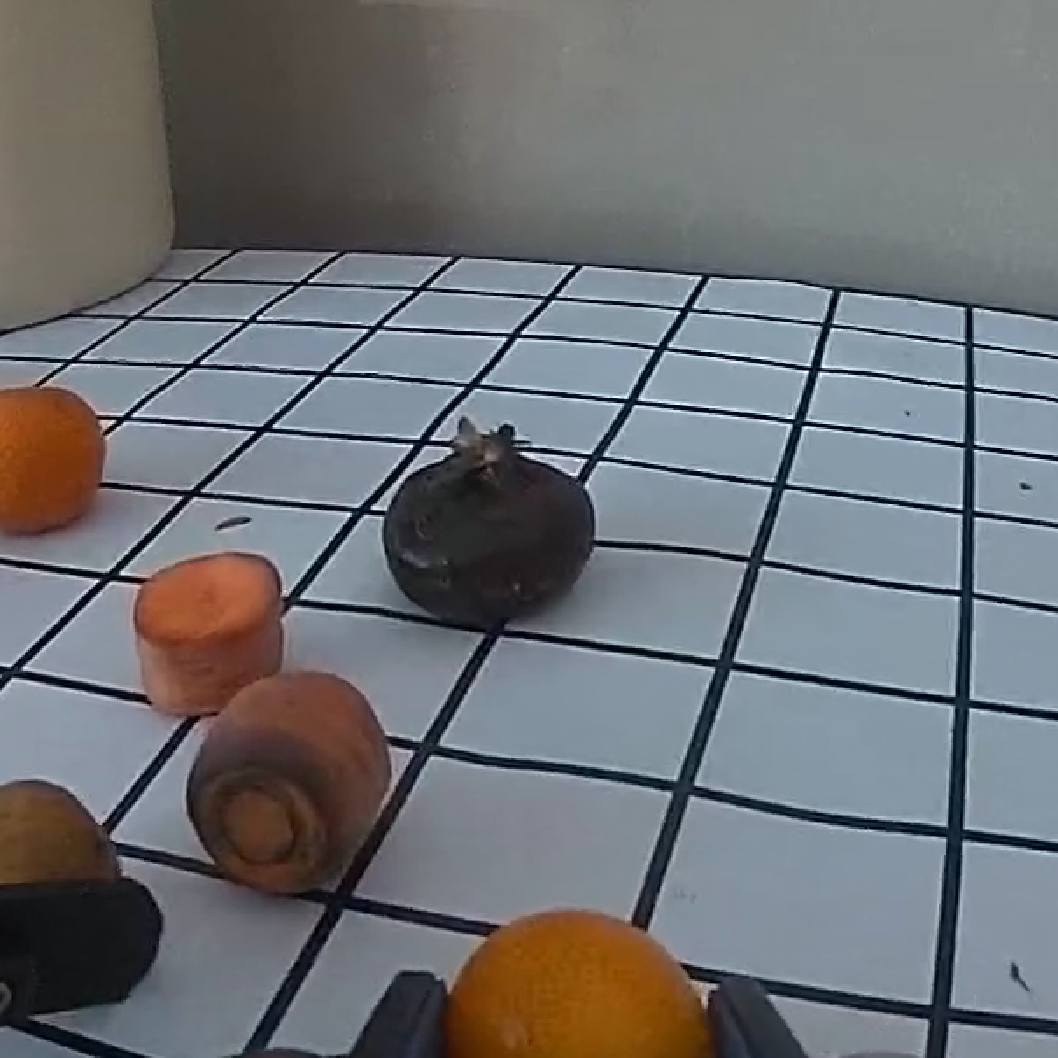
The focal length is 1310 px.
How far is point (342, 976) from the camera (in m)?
0.191
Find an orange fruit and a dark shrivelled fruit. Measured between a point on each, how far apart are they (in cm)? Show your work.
Orange fruit: pixel (575, 1030), depth ≈ 13.0 cm
Dark shrivelled fruit: pixel (487, 533), depth ≈ 25.7 cm
Gap in the image plane ≈ 6.9 cm
Depth gap = 25.7 − 13.0 = 12.7 cm
Total distance = √(gap in the image plane² + depth gap²) = √(6.9² + 12.7²) = 14.5 cm
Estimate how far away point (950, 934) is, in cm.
19.6
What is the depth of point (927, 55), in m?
0.415
